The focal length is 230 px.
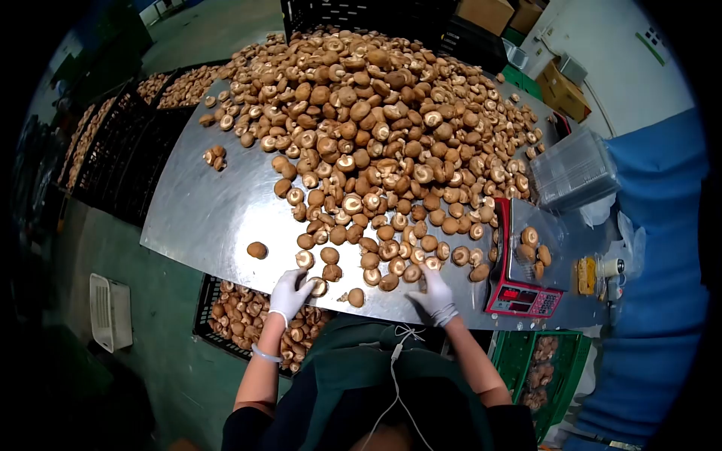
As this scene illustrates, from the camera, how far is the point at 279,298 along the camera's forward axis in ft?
1.44

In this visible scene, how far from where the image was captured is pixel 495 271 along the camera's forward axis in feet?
1.78

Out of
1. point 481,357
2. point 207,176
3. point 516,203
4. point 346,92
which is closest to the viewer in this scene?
point 481,357

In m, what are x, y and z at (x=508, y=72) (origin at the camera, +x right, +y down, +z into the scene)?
(1.185, -1.282, 1.266)

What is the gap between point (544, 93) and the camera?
4.230 ft

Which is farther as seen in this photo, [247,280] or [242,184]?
[242,184]

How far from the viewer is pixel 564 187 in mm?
487

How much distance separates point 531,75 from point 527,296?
2.22 metres

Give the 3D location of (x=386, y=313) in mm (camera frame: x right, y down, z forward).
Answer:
(58, 198, 531)

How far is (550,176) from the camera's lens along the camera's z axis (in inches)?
21.26

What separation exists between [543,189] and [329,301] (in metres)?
0.73

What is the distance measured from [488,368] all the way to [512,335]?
53.4 centimetres

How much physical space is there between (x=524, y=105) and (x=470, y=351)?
3.544ft

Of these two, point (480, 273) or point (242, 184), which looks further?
point (242, 184)

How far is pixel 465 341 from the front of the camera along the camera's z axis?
0.40m

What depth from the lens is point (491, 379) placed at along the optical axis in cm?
32.1

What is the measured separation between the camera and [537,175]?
1.948 feet

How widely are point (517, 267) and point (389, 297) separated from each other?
1.091 ft

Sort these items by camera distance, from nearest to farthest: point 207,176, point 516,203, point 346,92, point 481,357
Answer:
1. point 481,357
2. point 346,92
3. point 516,203
4. point 207,176

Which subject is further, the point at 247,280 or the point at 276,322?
the point at 247,280

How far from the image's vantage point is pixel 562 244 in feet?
1.61

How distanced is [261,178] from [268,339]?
0.42 metres

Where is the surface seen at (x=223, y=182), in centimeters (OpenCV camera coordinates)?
(-40.8, -14.5, 58.5)
